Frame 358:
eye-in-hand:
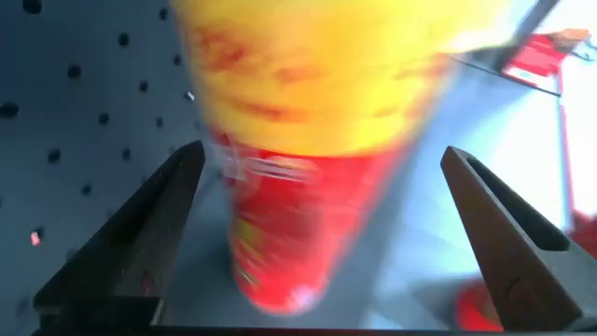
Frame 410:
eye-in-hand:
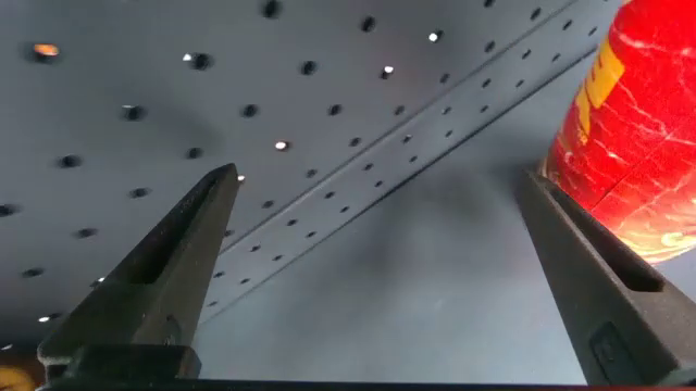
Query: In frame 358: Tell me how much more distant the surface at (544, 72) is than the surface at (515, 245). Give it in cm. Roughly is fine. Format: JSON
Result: {"value_cm": 33}
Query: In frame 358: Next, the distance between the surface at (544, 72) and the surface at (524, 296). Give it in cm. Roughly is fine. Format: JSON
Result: {"value_cm": 47}
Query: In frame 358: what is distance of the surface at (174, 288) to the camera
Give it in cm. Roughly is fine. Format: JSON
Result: {"value_cm": 20}
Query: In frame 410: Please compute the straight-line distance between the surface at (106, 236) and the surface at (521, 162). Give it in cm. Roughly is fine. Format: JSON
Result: {"value_cm": 21}
